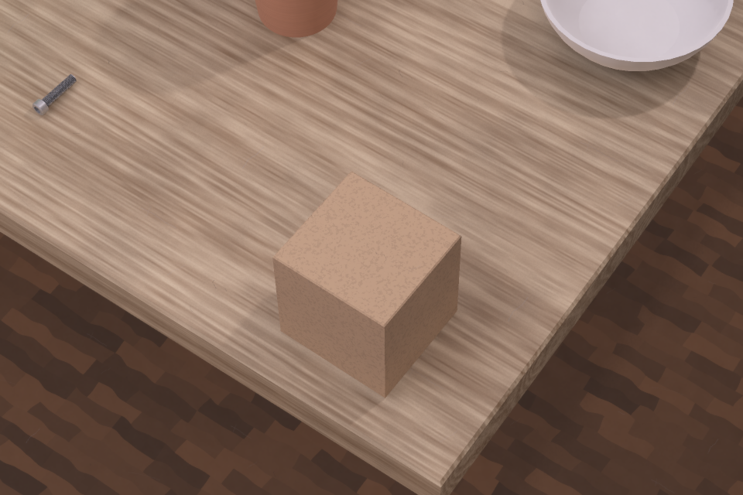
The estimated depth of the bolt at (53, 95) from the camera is 1.02 metres.
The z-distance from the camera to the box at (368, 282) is 0.86 metres.
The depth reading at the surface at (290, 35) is 1.05 metres.
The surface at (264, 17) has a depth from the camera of 1.05 metres.
